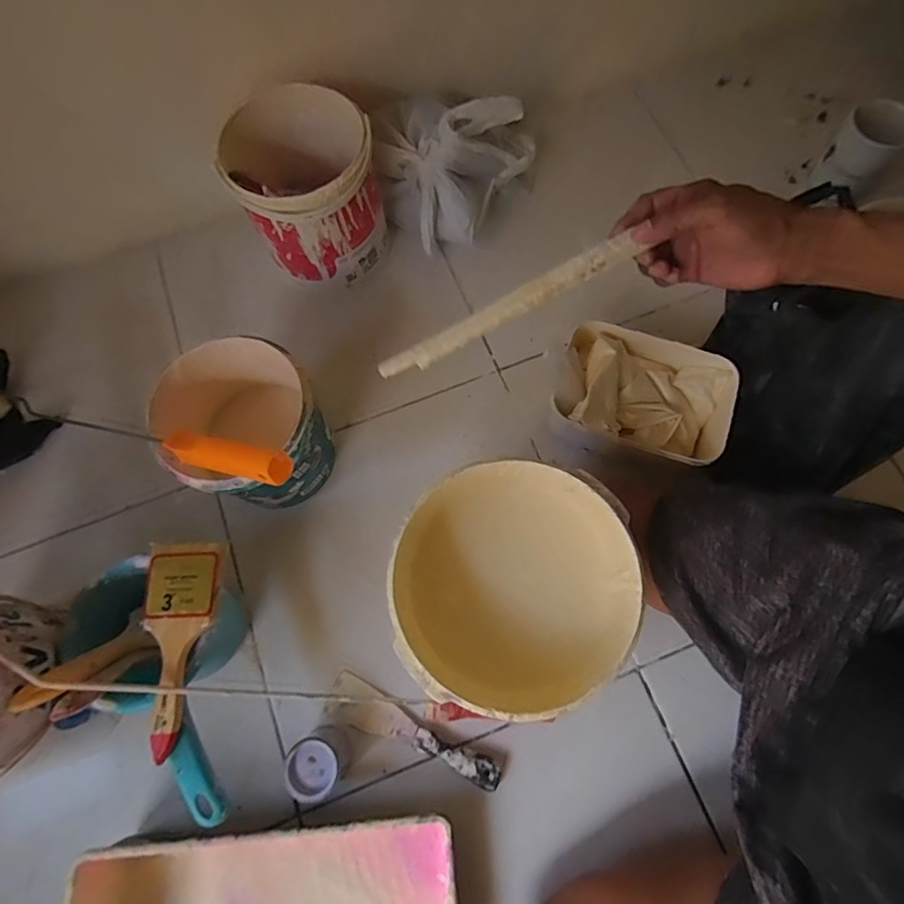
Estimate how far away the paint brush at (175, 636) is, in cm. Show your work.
Edges: (189, 543), (157, 764)
Physical size across the view ≈ 21.1 cm
Size in pixels = √((189 − 157)² + (764 − 543)²) = 223 px
Focal length ≈ 510 px
Distance = focal length × physical size / size in pixels = 510 × 21.1 / 223 = 48.3 cm
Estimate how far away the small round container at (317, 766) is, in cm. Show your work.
Edges: (318, 726), (318, 804)
Physical size across the view ≈ 8.1 cm
Size in pixels = 804 − 726 = 78 px
Distance = focal length × physical size / size in pixels = 510 × 8.1 / 78 = 53.0 cm
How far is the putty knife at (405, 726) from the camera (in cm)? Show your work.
Edges: (329, 700), (501, 777)
Physical size across the view ≈ 20.8 cm
Size in pixels = √((501 − 329)² + (777 − 700)²) = 188 px
Distance = focal length × physical size / size in pixels = 510 × 20.8 / 188 = 56.4 cm
